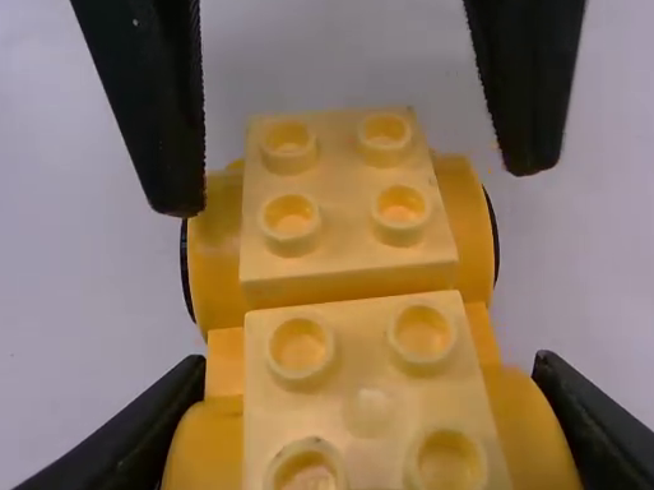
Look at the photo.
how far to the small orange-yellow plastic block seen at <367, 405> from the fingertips approximately 34 mm
